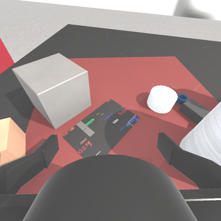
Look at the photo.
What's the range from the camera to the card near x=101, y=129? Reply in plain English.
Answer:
Roughly 15.4 centimeters from the viewpoint.
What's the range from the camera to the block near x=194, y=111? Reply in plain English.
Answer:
Roughly 16.2 centimeters from the viewpoint.
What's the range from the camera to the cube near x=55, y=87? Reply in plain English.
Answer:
Roughly 11.9 centimeters from the viewpoint.
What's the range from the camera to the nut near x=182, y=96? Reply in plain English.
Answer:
Roughly 19.3 centimeters from the viewpoint.
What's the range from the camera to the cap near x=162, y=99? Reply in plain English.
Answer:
Roughly 16.5 centimeters from the viewpoint.
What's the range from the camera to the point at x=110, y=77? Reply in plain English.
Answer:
Roughly 22.6 centimeters from the viewpoint.
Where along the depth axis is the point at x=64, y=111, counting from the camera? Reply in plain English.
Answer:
Approximately 14.6 centimeters.
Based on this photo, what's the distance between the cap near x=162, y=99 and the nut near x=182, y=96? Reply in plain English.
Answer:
Looks like 5.3 centimeters.
